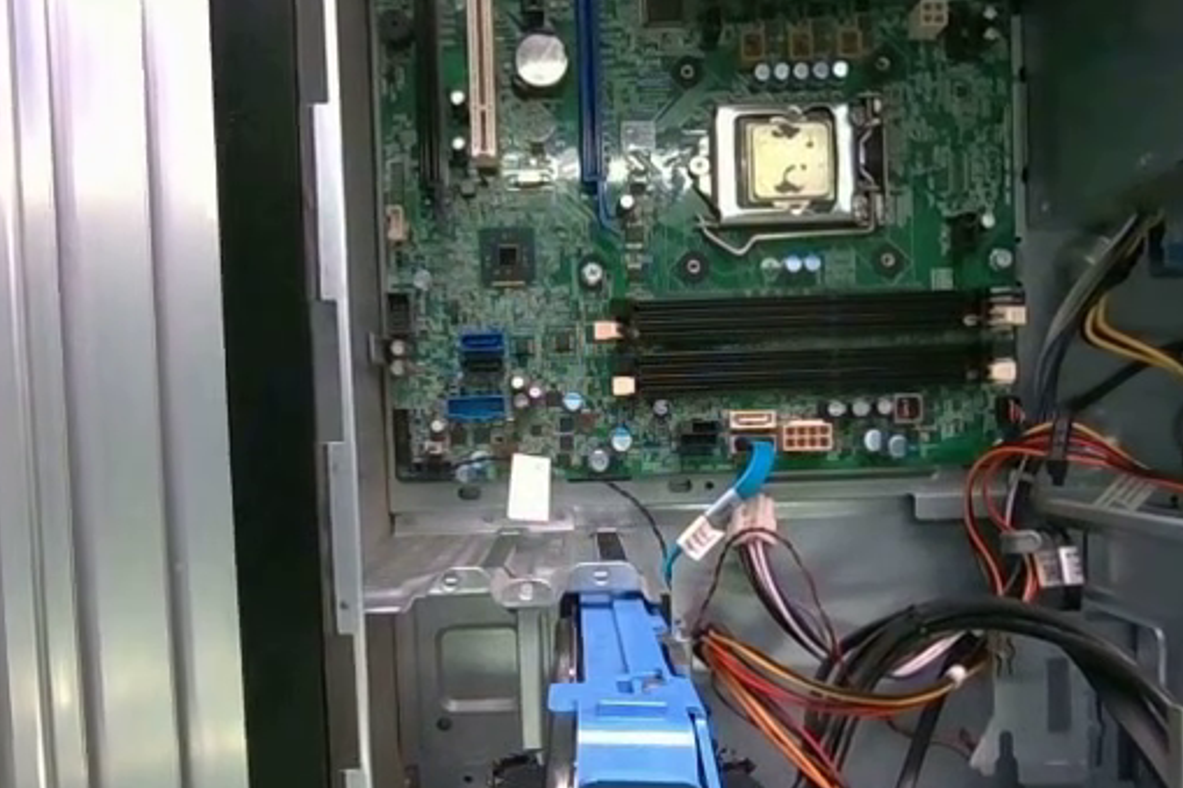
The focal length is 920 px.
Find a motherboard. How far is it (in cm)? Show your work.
Position in the image: (696, 133)
Edges: (383, 183), (1015, 171)
Apparent span = √((1015 - 383)² + (183 - 171)²) = 632 px
Physical span ≈ 24.5 cm
Depth = focal length × physical span / apparent span = 920 × 24.5 / 632 = 35.7 cm
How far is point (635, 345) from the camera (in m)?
0.353
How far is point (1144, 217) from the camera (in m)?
0.337
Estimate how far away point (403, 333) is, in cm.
35.5
